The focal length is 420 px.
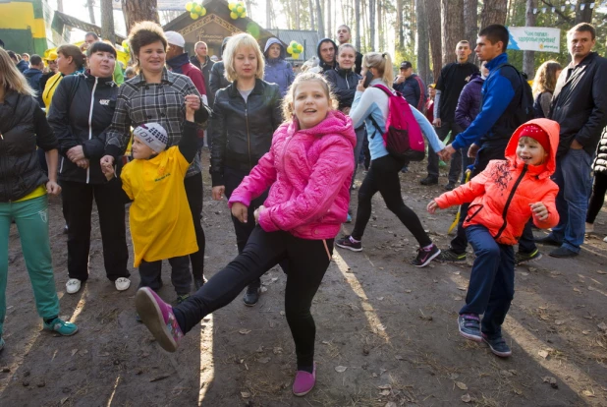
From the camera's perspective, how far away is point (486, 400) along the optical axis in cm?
277

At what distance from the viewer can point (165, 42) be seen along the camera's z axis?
361 cm

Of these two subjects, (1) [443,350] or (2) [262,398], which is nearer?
(2) [262,398]

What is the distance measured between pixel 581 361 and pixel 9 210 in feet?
14.7

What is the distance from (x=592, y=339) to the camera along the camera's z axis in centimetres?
351

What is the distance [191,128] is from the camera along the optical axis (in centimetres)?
343

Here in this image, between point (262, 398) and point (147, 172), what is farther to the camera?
point (147, 172)

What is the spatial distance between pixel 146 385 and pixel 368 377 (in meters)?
1.55

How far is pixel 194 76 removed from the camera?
4.85 m

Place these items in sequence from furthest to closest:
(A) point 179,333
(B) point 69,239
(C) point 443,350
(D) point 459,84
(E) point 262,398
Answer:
(D) point 459,84, (B) point 69,239, (C) point 443,350, (E) point 262,398, (A) point 179,333

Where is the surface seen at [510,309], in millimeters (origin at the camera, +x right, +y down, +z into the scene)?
(1957, 1000, 3953)

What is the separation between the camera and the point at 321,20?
35.6m

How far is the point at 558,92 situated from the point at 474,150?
5.08 ft

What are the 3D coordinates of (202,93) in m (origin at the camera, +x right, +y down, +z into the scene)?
(-1.08, -1.18, 4.49)

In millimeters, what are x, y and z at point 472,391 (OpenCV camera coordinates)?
(1157, 1284, 2852)

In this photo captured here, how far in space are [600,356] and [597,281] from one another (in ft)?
5.25

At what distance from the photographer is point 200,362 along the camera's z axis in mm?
3133

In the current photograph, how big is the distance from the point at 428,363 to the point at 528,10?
48.6 feet

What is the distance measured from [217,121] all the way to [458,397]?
2867 mm

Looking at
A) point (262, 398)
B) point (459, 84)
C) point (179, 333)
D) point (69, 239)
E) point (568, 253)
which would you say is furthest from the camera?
point (459, 84)

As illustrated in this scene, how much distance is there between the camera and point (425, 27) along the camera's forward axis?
59.3 ft

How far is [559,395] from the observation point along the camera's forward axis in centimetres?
284

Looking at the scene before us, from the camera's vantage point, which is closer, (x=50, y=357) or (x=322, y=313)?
(x=50, y=357)
